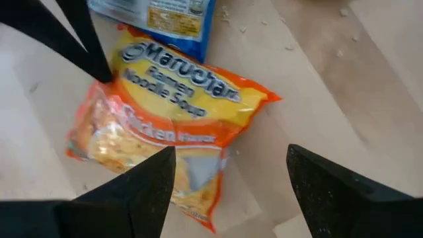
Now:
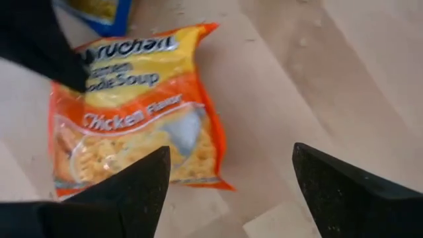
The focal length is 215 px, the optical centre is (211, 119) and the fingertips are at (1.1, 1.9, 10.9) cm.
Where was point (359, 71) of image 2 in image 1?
[395, 82]
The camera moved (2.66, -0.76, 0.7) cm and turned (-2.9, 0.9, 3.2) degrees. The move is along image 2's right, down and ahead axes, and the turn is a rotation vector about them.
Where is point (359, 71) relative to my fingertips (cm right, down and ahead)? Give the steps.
Match in image 1: (395, 82)
Lens distortion: small
With the camera's turn undone = (395, 82) rotated by (2.9, -0.9, -3.2) degrees = (389, 61)
Shift in x = 389 − 359 = 30 px
Pixels from centre = 389 − 211 = 178 px
Depth = (focal length × move right − pixels from centre × move ahead) ÷ shift = (215 × 2.66 − 178 × 0.7) ÷ 30 = (571.9 − 124.6) ÷ 30 = 447.3 ÷ 30 = 14.9 cm
Right of the camera ≈ 10.4 cm
Down from the camera ≈ -3.4 cm
From the fingertips = (right, down, depth) − fingertips = (10.4, -3.4, 14.9) − (1.1, 1.9, 10.9) = (9.3, -5.3, 4.0) cm
Between the fingers? no
